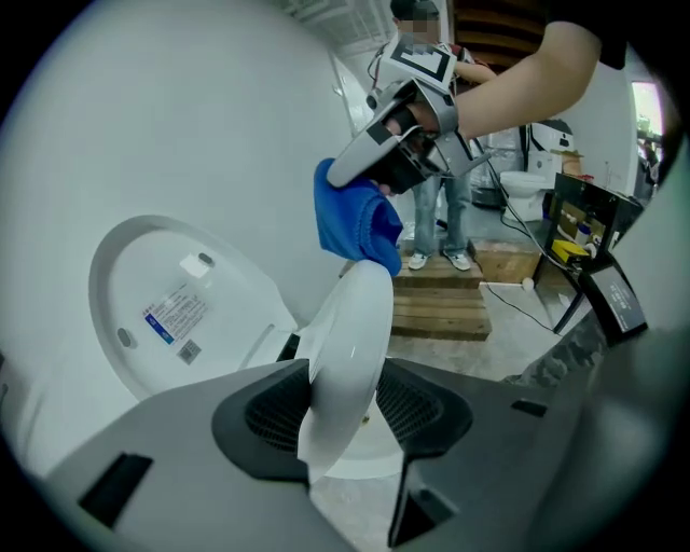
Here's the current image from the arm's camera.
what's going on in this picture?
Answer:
a hand-held gripper is holding up a white toilet seat while another gripper holds a blue cloth against it, as if to wipe it.
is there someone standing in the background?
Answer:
yes, a person in jeans and white shoes is standing back there.
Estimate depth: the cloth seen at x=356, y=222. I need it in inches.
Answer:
5.9 inches.
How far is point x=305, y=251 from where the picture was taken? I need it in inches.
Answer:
34.7 inches.
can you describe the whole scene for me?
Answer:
it's a wide fisheye view of a room with a white wall on the left and wooden steps in the middle, where someone is standing. up close, dark-padded gripper jaws hold a raised white toilet seat, with the lid open beside it and an arm reaching in with another gripper. on the right there's a black shelf with some items on it, and another white toilet is further back.
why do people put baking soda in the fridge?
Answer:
it helps soak up bad smells.
